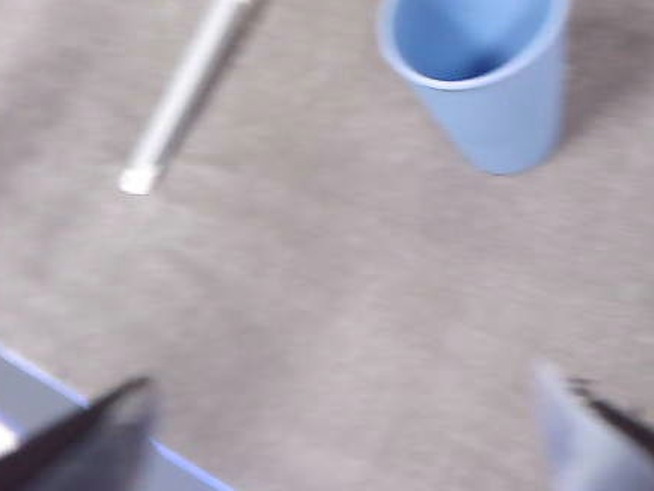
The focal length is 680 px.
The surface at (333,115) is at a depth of 45.0 centimeters.
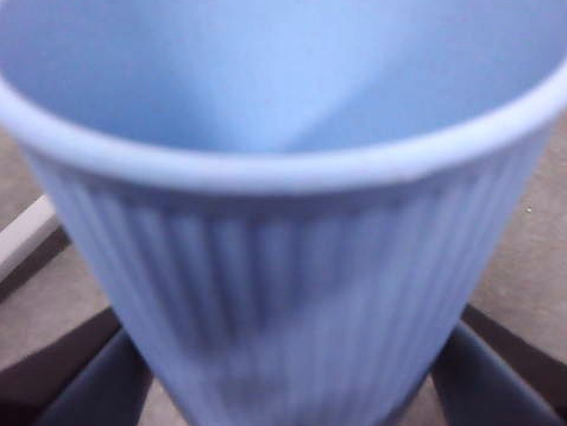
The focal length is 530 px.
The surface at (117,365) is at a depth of 10.2 centimeters.
